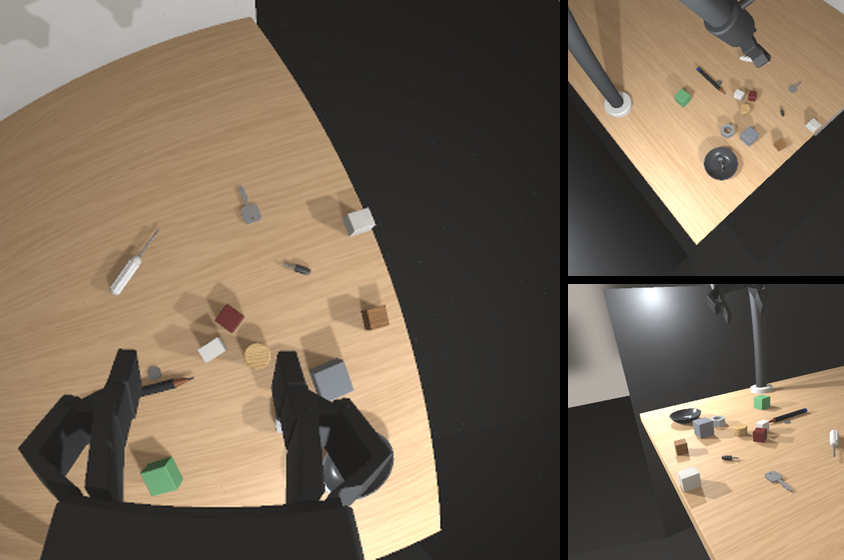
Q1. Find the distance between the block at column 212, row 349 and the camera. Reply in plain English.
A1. Roughly 384 mm.

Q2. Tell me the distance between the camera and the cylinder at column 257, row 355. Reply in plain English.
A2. 391 mm.

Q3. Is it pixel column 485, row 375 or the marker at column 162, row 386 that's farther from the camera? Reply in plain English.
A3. I'd go with pixel column 485, row 375.

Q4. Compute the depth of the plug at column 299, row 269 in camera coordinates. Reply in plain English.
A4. Its depth is about 423 mm.

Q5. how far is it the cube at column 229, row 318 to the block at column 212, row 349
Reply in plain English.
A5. Somewhere around 42 mm.

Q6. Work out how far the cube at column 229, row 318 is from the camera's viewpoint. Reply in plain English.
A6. Roughly 392 mm.

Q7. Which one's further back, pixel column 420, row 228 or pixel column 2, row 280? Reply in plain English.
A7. My answer is pixel column 420, row 228.

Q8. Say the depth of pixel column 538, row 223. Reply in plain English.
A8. 1357 mm or so.

